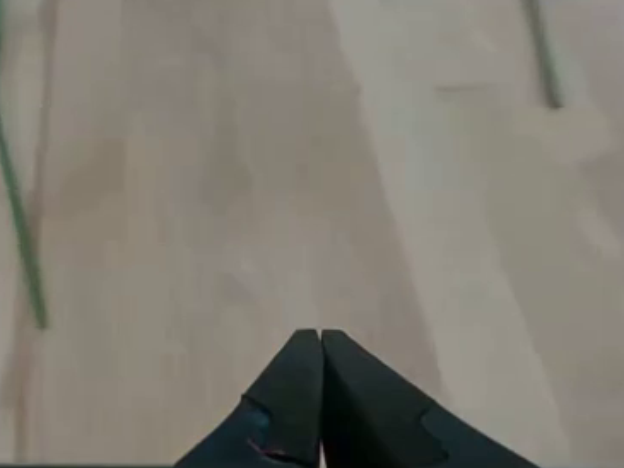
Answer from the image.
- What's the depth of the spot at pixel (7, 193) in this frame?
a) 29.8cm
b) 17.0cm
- a
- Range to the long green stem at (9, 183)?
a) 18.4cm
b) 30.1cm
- b
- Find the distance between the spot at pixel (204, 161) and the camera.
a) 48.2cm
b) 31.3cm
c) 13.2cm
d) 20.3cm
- b
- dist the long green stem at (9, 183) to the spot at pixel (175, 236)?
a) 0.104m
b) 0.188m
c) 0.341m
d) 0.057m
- a
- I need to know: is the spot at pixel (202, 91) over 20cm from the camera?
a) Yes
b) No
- a
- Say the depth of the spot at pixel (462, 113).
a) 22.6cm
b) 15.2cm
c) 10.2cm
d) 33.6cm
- d
